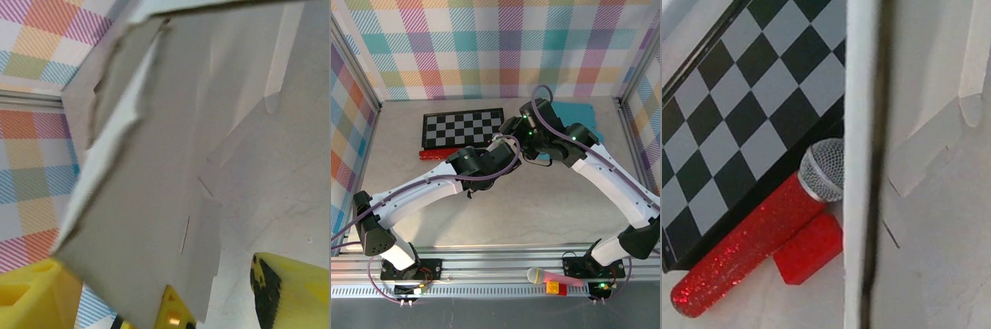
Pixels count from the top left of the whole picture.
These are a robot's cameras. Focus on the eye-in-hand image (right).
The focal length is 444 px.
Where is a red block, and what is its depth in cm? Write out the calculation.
Position in the image: (807, 257)
Endpoints: (796, 233), (824, 266)
Apparent size = √((824 - 796)² + (266 - 233)²) = 43 px
Actual size ≈ 3.6 cm
Distance from the camera = focal length · actual size / apparent size = 444 · 3.6 / 43 = 37.2 cm
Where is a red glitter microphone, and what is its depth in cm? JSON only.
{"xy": [748, 250], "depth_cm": 38.7}
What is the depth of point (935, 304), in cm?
33.0
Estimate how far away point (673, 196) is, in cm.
44.0
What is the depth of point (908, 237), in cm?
34.9
